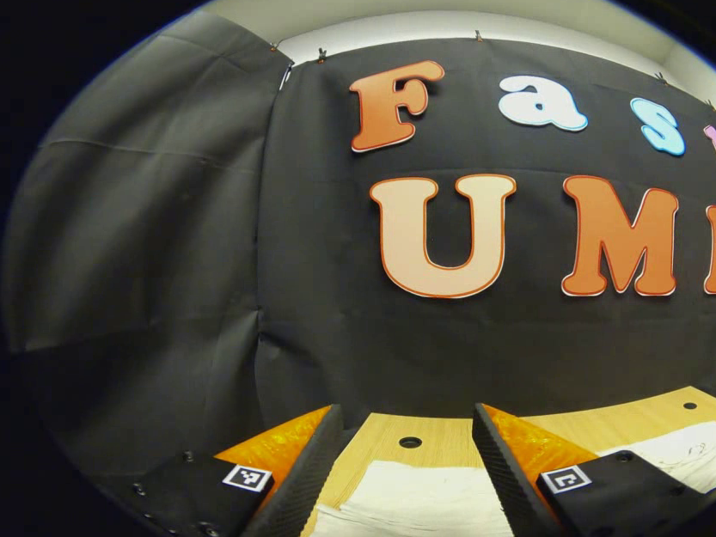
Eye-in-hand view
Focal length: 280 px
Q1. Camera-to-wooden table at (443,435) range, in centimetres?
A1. around 51.8 cm

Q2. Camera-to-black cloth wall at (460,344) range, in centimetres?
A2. around 63.1 cm

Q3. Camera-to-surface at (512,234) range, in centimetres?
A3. around 59.5 cm

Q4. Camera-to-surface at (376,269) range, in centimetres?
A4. around 72.5 cm

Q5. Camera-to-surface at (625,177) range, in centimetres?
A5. around 46.1 cm

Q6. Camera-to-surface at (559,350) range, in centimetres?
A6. around 52.6 cm

